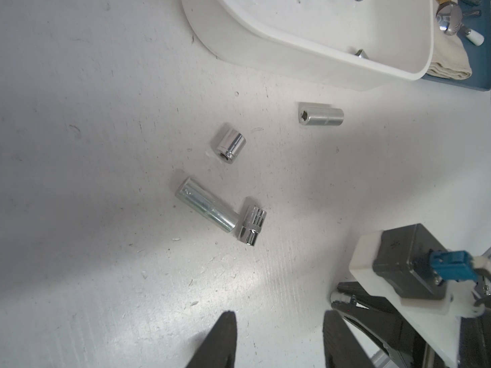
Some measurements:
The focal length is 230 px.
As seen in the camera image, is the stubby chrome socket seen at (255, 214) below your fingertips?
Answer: no
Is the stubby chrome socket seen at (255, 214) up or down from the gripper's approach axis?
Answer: down
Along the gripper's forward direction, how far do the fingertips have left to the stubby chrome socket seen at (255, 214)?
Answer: 10.0cm
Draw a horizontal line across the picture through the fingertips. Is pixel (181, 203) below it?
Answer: no
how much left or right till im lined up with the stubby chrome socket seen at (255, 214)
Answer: left by 0.7cm
